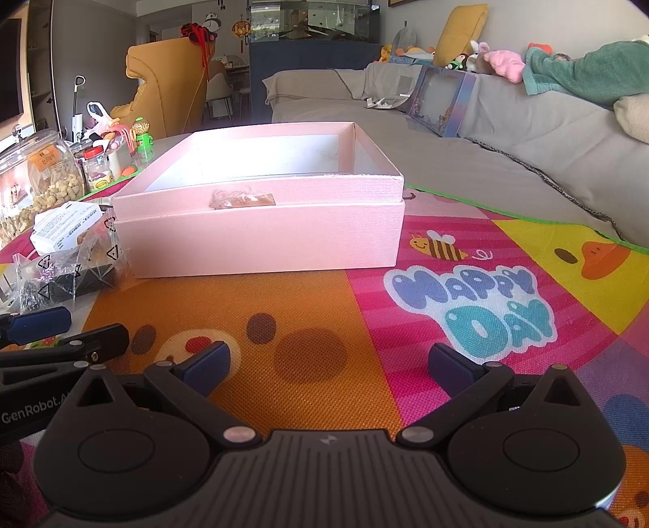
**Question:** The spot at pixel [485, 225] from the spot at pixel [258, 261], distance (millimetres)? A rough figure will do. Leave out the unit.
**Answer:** 243

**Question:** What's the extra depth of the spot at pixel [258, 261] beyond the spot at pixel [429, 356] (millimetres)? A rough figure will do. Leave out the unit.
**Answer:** 64

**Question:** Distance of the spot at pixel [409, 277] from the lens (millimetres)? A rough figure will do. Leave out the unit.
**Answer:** 210

